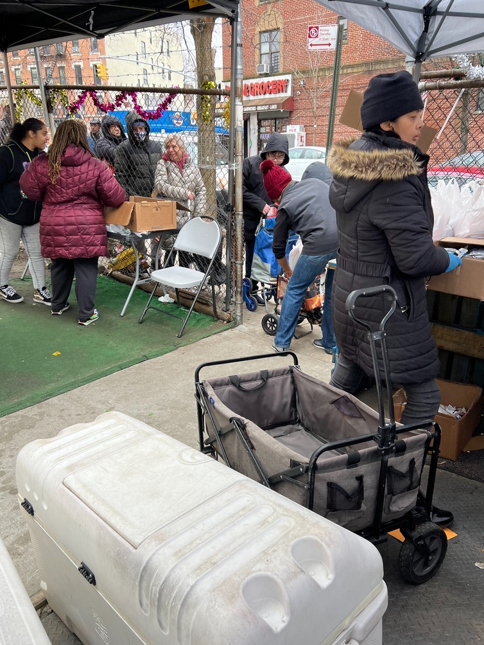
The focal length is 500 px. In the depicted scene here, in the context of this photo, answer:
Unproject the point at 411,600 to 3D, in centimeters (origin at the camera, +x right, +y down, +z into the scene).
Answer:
(71, 118, 209)

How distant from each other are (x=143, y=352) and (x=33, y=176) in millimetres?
2042

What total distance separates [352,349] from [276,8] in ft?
81.6

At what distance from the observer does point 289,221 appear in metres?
4.02

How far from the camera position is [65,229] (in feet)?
16.1

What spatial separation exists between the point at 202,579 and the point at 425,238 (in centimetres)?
167

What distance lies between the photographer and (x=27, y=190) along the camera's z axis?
489 centimetres

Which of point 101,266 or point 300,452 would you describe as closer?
point 300,452

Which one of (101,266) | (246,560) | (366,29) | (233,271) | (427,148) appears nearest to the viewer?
(246,560)

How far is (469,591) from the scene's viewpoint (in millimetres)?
2148

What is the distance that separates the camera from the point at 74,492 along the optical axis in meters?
1.52

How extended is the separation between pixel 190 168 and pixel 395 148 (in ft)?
12.5

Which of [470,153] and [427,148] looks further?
[470,153]

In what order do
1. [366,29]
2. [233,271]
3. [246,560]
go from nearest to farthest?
[246,560], [366,29], [233,271]

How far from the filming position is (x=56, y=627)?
196 cm

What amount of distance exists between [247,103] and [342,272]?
1076 inches

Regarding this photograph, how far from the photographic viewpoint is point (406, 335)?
90.6 inches

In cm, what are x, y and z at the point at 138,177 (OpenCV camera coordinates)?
(-130, -183, 628)

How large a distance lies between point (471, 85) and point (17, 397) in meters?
4.01

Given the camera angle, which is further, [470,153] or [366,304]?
[470,153]

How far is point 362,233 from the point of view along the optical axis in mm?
2289

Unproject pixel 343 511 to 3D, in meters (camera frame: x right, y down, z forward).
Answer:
(0.38, 0.70, 1.84)

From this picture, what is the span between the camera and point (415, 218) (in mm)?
2153
